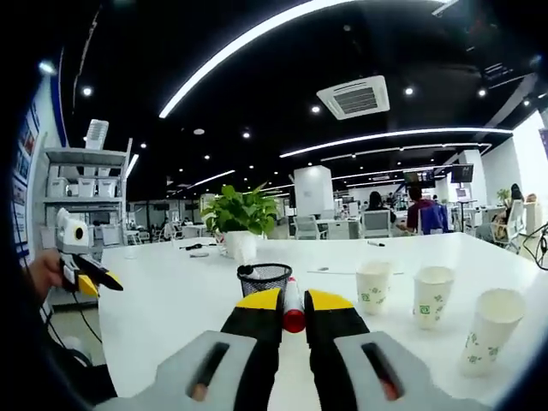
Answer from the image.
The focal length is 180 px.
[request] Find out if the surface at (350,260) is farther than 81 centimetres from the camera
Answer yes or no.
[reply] no
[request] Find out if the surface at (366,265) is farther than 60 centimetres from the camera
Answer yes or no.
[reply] no
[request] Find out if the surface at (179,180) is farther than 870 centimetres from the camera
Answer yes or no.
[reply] no
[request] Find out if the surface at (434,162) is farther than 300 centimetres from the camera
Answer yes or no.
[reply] yes
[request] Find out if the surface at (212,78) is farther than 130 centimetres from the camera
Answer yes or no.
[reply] yes
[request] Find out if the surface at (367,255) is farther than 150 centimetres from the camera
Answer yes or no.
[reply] no
